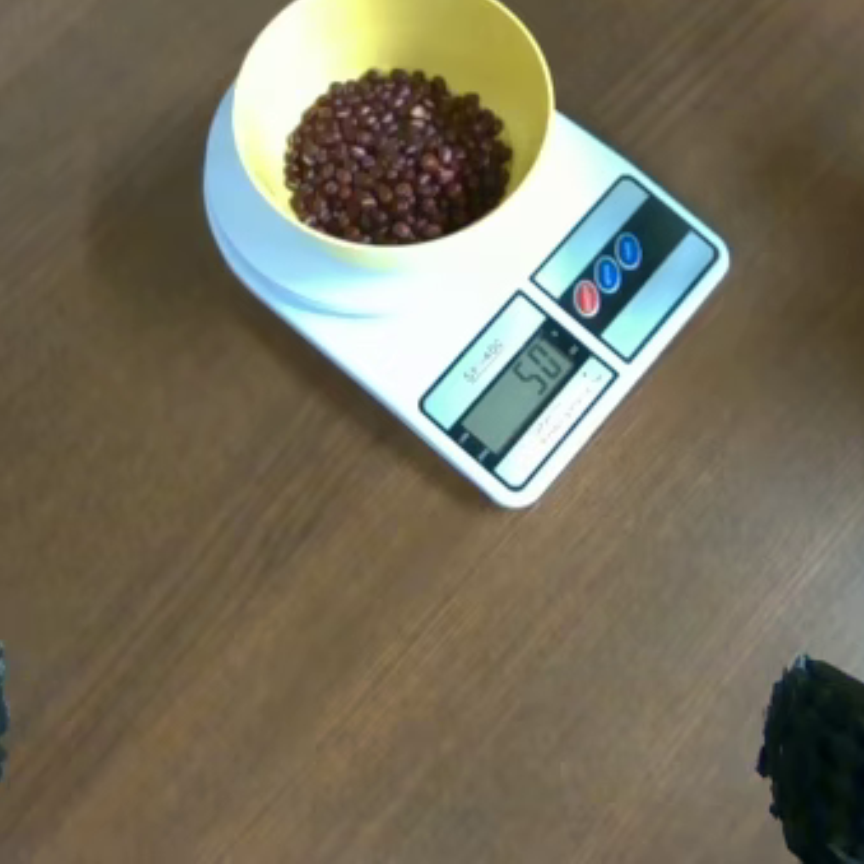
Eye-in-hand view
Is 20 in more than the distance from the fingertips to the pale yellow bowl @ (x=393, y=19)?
Yes
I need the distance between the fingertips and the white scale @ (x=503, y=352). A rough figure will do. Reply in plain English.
The distance from the fingertips to the white scale is 10 in.
